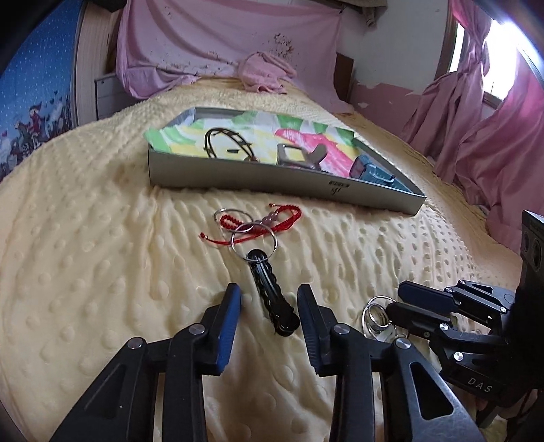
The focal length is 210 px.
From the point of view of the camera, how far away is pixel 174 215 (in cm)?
14.2

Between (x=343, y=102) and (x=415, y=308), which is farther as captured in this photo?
(x=343, y=102)

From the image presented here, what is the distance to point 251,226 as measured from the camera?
147 mm

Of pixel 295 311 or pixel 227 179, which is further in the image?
pixel 227 179

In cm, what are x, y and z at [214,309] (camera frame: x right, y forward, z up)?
(-2.5, 9.2, -3.4)

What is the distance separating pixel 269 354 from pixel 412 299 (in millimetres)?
117

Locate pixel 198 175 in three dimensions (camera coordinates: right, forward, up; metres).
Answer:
(-0.060, 0.167, 0.053)

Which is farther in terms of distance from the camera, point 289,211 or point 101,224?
point 289,211

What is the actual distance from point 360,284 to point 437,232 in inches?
7.49

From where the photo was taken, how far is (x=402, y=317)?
0.119 metres

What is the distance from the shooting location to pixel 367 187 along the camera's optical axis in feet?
0.655

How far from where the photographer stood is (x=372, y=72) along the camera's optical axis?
113.0cm

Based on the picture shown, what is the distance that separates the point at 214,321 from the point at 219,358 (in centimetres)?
2.0

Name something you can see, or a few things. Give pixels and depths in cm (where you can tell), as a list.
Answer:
- blue clip [372, 170]: 22.3 cm
- red braided bracelet [289, 221]
- grey tray [272, 180]: 18.2 cm
- pink towel [265, 72]: 90.2 cm
- black hair clip [272, 299]: 11.8 cm
- metal clip [299, 156]: 20.7 cm

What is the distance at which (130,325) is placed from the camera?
82 mm

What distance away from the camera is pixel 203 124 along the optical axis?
1.039 feet

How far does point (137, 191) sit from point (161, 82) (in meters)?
1.181

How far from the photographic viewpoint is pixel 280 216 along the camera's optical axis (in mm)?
165
